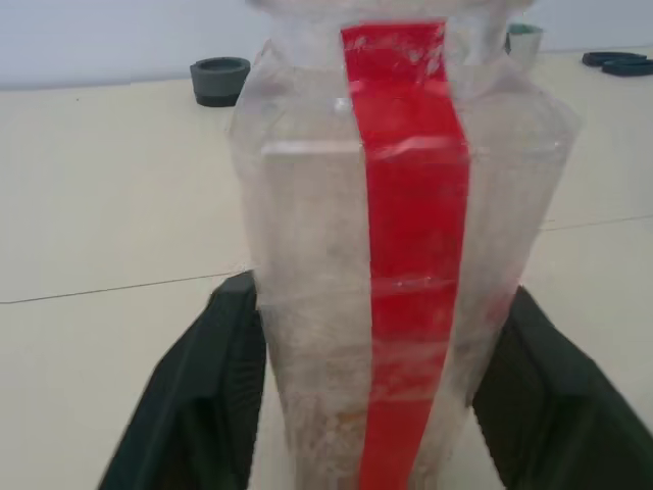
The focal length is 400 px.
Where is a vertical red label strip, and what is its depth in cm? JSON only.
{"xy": [404, 56], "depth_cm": 6.1}
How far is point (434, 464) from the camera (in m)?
0.079
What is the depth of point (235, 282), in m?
0.081
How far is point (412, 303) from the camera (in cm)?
6.0
